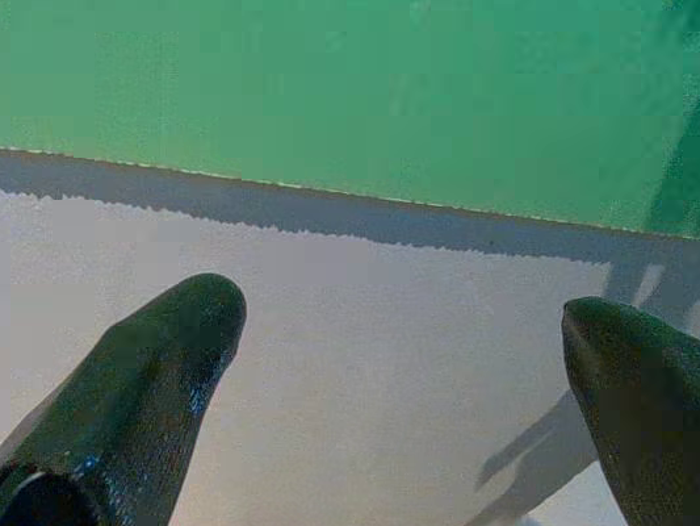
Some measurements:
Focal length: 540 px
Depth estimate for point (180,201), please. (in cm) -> I'd say 20.2 cm.
